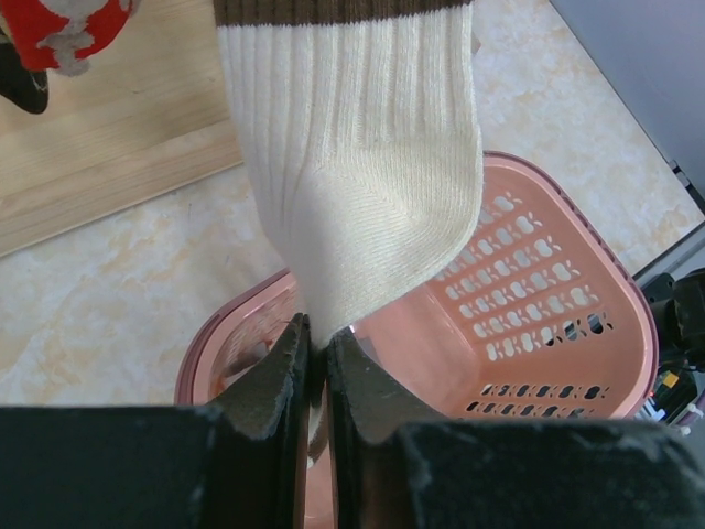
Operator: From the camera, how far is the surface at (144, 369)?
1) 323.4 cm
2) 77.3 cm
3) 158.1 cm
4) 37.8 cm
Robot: 4
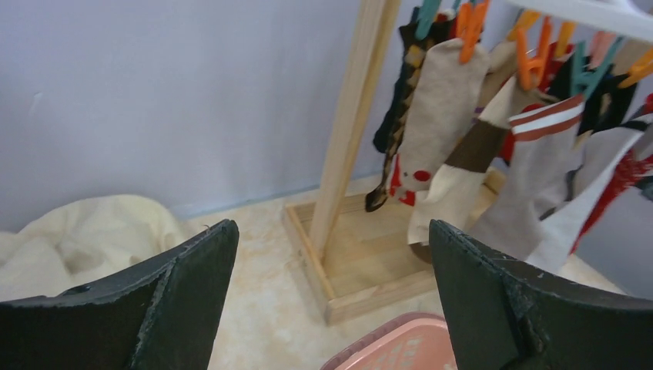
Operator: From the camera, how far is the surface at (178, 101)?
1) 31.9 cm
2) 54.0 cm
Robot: 2
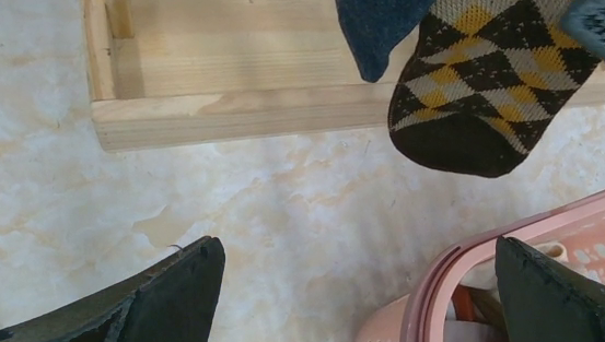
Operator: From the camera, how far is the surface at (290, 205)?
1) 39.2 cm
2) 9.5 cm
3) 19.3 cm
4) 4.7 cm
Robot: 1
